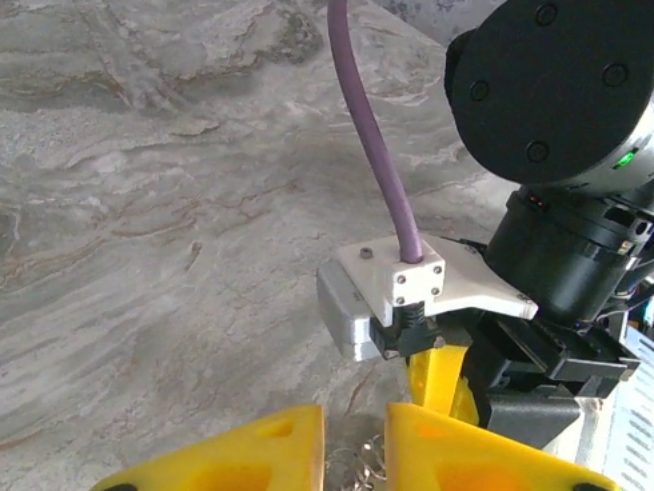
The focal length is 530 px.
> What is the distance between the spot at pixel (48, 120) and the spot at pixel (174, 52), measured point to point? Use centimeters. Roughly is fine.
~14cm
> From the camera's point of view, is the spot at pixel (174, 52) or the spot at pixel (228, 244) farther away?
the spot at pixel (174, 52)
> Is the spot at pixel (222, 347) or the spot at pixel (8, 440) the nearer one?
the spot at pixel (8, 440)
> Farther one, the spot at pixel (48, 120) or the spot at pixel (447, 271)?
the spot at pixel (48, 120)
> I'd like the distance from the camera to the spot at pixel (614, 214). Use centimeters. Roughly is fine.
~19cm
